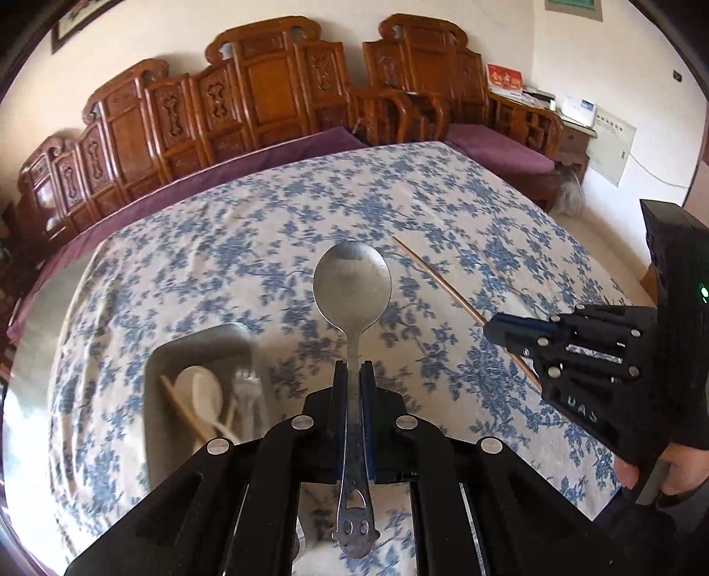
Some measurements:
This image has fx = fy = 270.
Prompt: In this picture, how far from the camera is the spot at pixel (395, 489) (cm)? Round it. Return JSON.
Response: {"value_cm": 18}

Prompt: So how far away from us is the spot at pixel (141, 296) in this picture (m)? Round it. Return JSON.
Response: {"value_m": 0.34}

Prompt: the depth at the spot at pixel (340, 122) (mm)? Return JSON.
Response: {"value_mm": 1060}

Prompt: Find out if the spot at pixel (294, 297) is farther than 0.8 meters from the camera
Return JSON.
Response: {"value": false}

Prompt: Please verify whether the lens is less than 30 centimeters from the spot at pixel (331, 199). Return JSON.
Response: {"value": false}

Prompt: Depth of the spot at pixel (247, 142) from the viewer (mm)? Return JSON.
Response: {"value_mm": 995}

